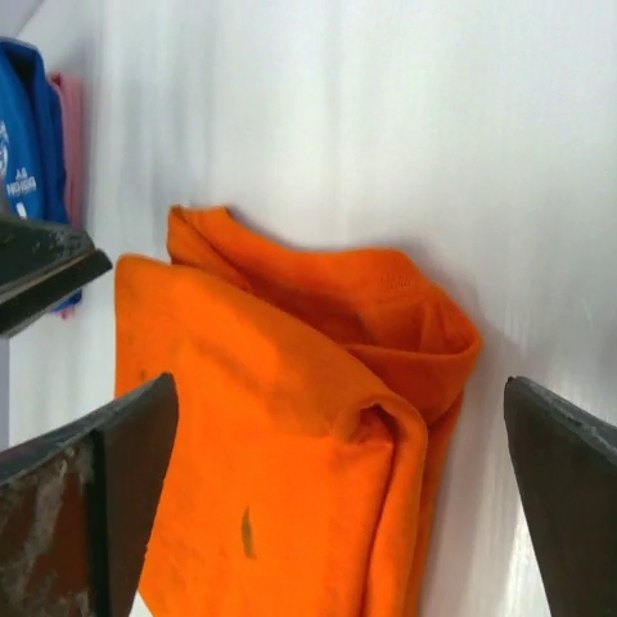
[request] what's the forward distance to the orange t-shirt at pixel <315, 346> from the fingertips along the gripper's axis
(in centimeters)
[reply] 3.2cm.
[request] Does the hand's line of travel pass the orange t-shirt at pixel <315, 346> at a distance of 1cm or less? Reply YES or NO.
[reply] NO.
